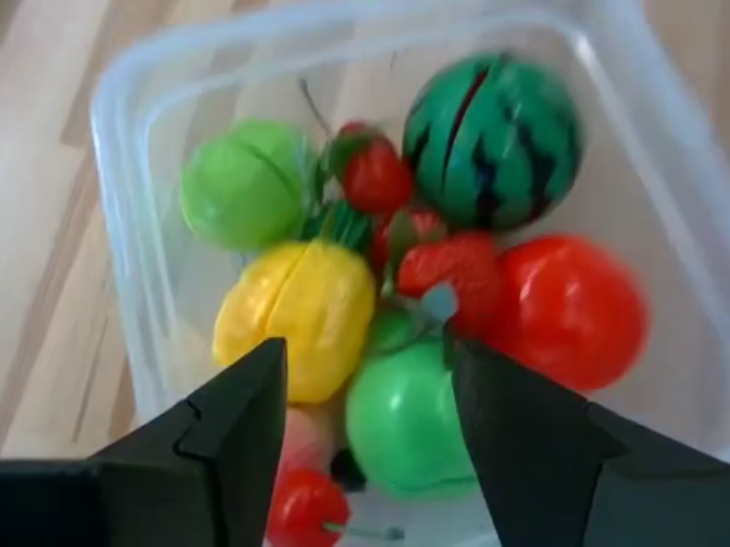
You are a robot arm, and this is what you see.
From the fingertips, the distance to the red cherry seen at <309, 503> comes to 5.9cm.
